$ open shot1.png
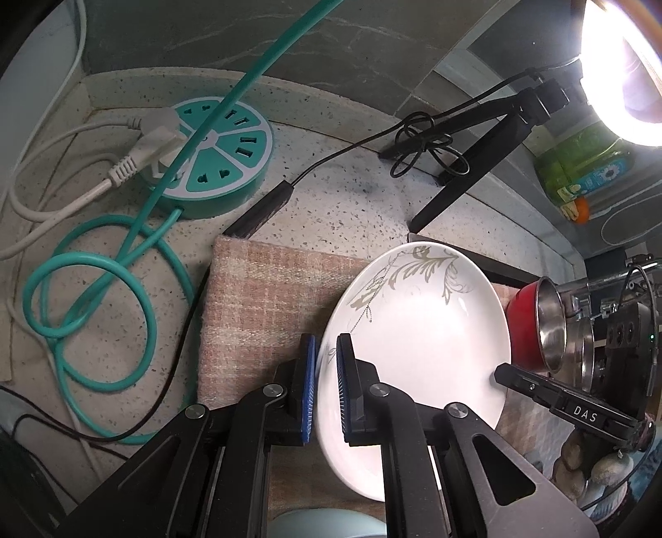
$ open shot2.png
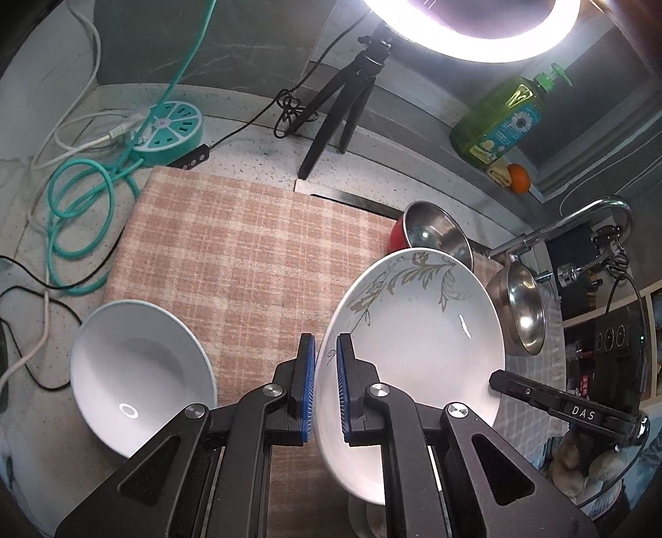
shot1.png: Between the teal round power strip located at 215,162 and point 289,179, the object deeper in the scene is point 289,179.
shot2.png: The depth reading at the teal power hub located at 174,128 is 24.9 centimeters.
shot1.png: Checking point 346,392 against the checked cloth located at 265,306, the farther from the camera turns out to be the checked cloth located at 265,306.
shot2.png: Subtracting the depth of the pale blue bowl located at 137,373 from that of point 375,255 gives 14.4 centimeters.
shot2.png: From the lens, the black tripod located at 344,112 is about 25.4 centimeters away.
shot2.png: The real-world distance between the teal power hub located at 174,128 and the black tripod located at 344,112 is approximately 21.9 centimeters.
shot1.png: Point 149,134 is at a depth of 11.2 centimeters.
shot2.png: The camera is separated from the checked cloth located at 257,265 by 23.1 centimeters.
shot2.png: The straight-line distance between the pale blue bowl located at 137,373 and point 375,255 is 26.8 centimeters.
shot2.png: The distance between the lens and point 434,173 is 41.7 centimeters.
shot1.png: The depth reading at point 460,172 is 18.2 centimeters.
